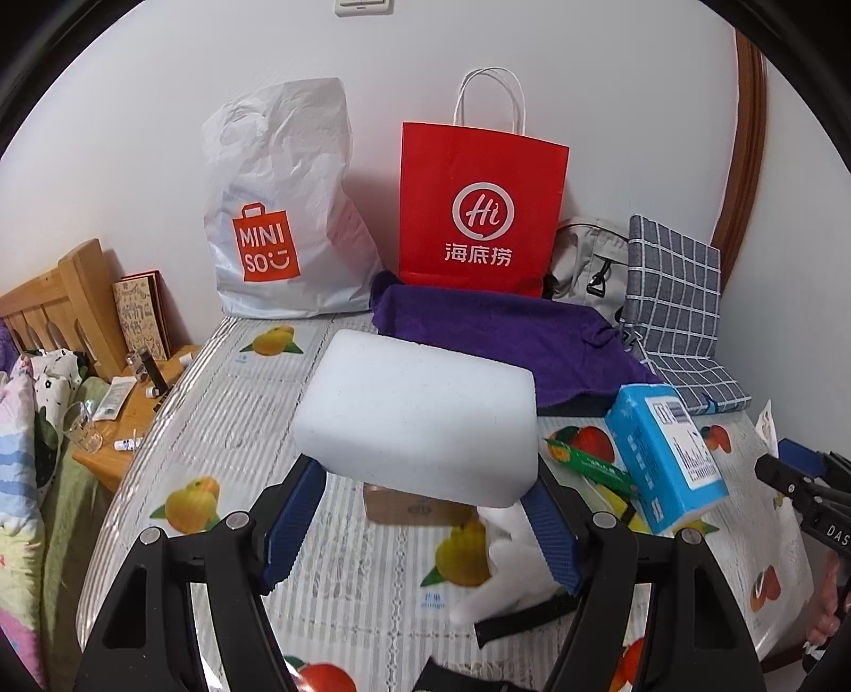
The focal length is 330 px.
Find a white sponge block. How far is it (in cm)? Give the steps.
Pixel: (388, 412)
Edge pixels: (304, 394), (537, 445)
Apparent span = √((537 − 304)² + (445 − 394)²) = 239 px
True span ≈ 7.5 cm
Distance from the camera = focal length × true span / apparent span = 330 × 7.5 / 239 = 10.4 cm
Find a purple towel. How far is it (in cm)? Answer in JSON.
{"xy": [574, 354], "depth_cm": 42.3}
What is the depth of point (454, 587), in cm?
20.4
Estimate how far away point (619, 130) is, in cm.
37.9
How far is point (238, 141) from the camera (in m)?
0.255
